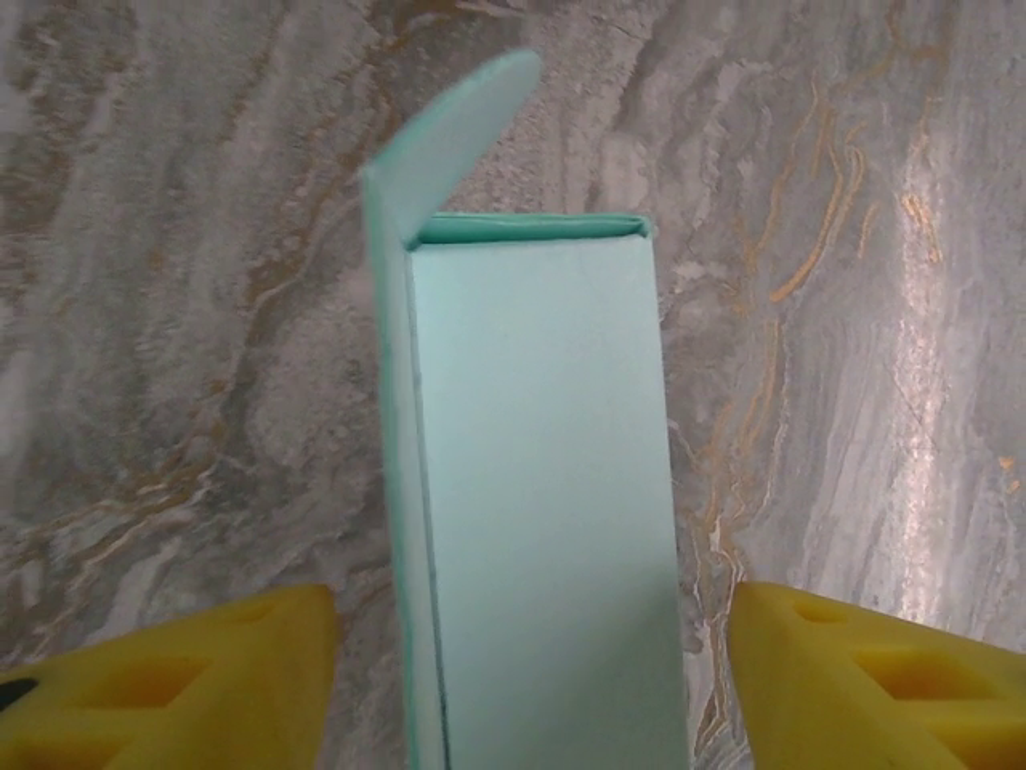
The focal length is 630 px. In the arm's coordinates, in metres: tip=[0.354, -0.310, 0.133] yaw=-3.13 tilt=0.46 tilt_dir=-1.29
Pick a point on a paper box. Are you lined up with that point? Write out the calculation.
Paper box: at (537, 514)
Spot straight below the gripper: (533, 610)
Error right in the image ≈ 0.001 m
Error up in the image ≈ 0.015 m
Image right, in the arm's axes = (cos(yaw), sin(yaw)) = (cos(-3.13), sin(-3.13)) = (-1.000, -0.012)
Image up, in the arm's axes = (-sin(yaw), cos(yaw)) = (0.012, -1.000)
Move = error right * image right + error up * image up = 0.001 * (-1.000, -0.012) + 0.015 * (0.012, -1.000) = (-0.001, -0.015) m
New position = tip + move = (0.354, -0.310) + (-0.001, -0.015) = (0.353, -0.325) m
Length of the move = sqrt((-0.001)^2 + (-0.015)^2) = 0.015 m
Lined up (within 0.02 m)? 0.015 < 0.02, so yes
